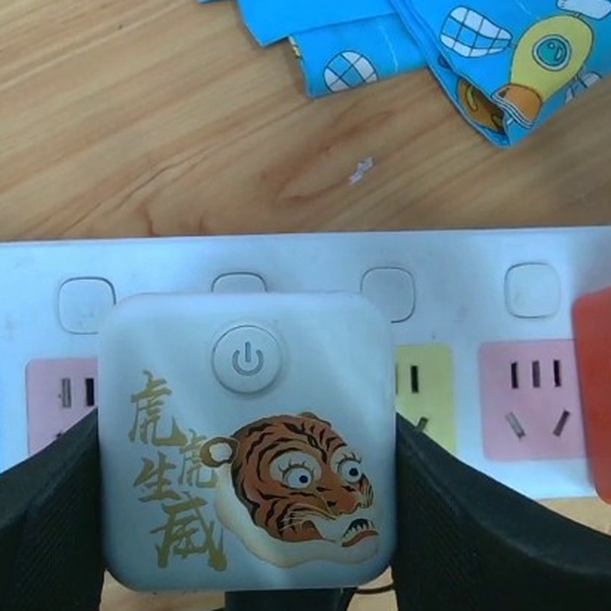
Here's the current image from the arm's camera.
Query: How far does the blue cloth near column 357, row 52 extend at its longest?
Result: 3.8 centimeters
